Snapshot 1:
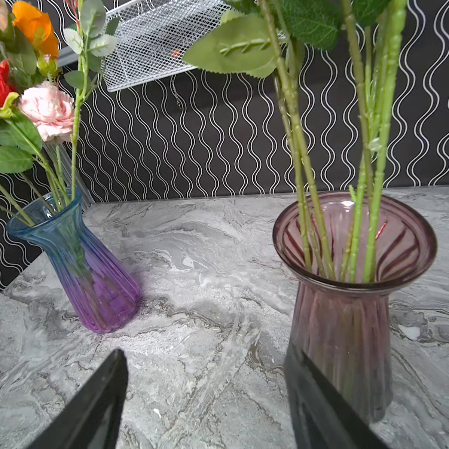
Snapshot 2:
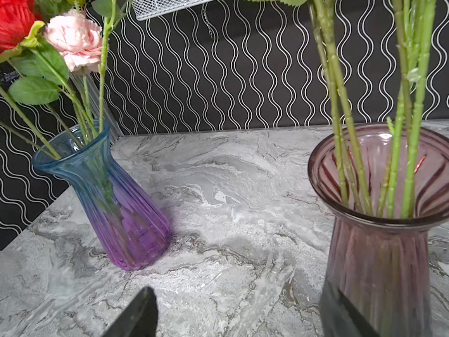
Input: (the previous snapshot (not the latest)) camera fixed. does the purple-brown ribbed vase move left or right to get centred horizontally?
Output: Right.
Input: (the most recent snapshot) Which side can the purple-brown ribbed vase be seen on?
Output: Left.
